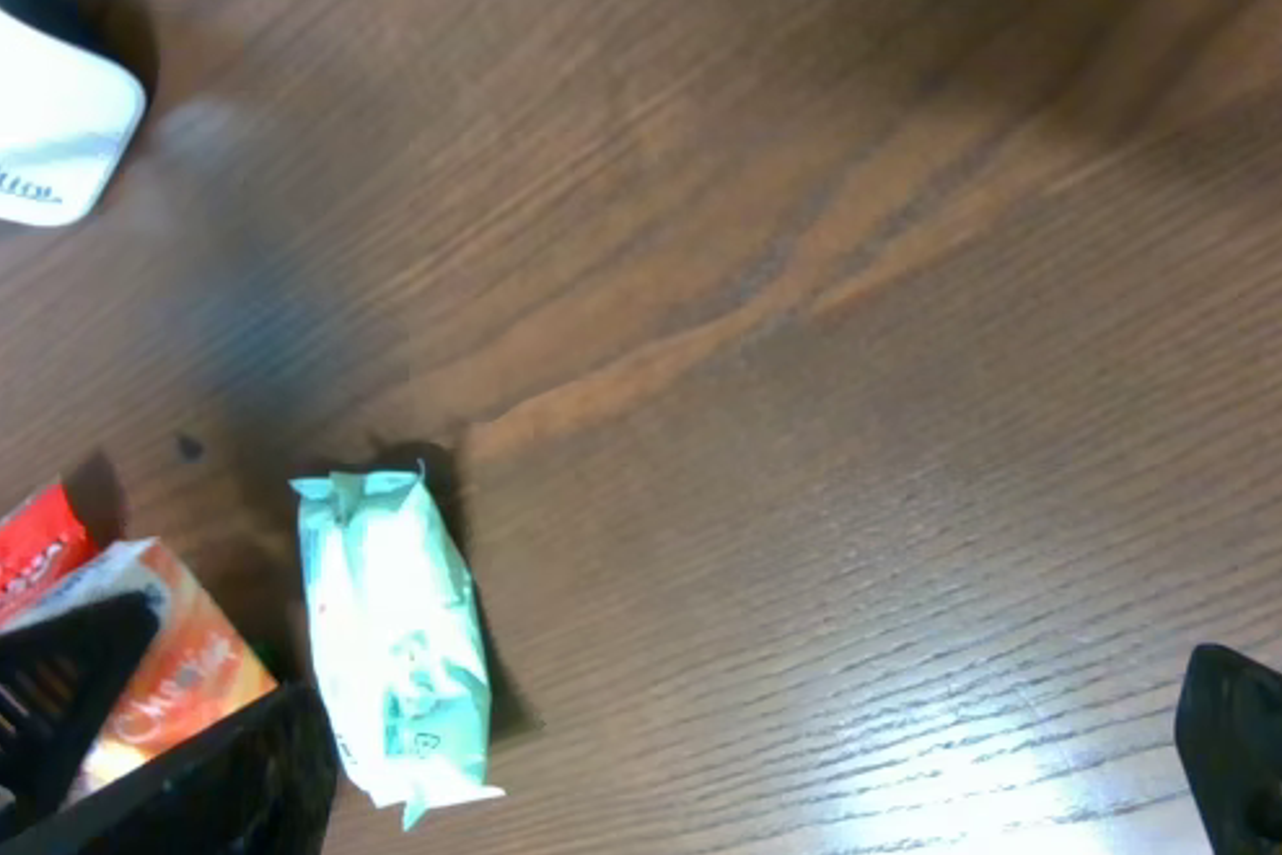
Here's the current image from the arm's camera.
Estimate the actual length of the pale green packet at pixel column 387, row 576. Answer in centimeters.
12.4 centimeters
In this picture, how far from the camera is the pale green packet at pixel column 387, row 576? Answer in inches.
11.6 inches
